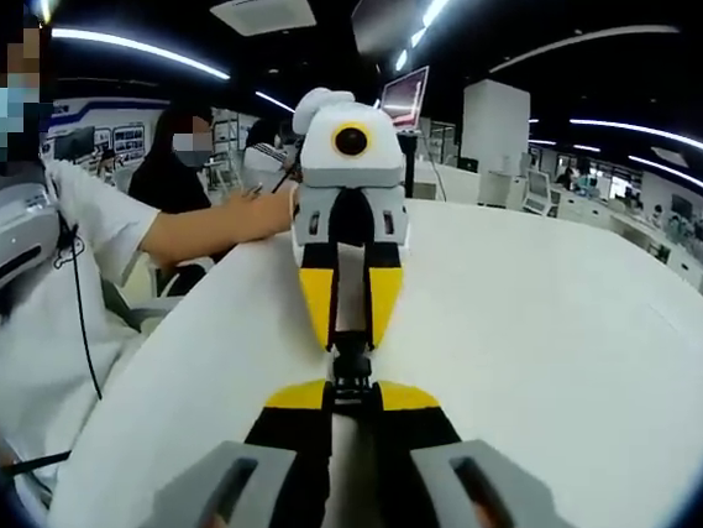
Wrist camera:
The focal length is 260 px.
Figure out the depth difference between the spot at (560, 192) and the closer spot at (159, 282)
Roughly 160.8 centimetres.
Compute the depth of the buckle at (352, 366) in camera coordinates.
Roughly 13.3 centimetres.
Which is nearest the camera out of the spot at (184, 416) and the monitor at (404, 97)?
The spot at (184, 416).
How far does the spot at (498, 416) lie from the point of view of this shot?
Roughly 10.6 centimetres.
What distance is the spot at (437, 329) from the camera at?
Roughly 17.6 centimetres.
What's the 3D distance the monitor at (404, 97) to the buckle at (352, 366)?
Roughly 98.4 centimetres.
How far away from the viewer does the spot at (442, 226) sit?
Roughly 41.4 centimetres.
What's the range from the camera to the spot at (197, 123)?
Roughly 70.1 centimetres.
